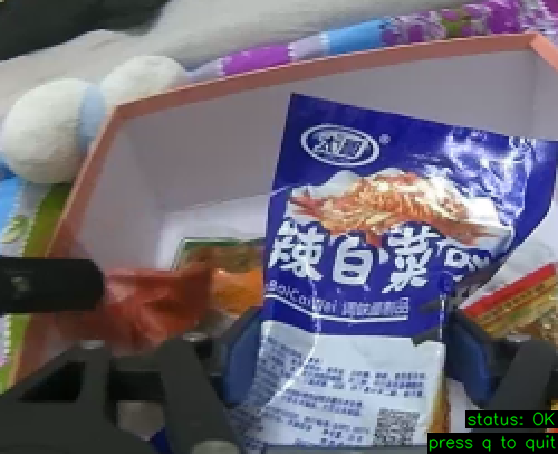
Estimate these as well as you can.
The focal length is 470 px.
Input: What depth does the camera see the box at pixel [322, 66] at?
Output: 32.5 centimeters
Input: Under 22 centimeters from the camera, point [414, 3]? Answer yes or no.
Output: no
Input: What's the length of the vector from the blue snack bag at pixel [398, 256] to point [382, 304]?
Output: 1.6 centimeters
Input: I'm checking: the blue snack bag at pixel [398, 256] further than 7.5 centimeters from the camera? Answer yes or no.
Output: yes
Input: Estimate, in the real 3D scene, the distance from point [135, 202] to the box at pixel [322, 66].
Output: 17.6 centimeters
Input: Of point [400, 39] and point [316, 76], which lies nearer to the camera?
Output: point [316, 76]
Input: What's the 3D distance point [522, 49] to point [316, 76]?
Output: 16.0 centimeters
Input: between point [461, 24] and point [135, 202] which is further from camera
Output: point [461, 24]
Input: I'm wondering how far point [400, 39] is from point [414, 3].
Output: 9.3 centimeters
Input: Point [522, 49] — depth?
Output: 30.5 centimeters
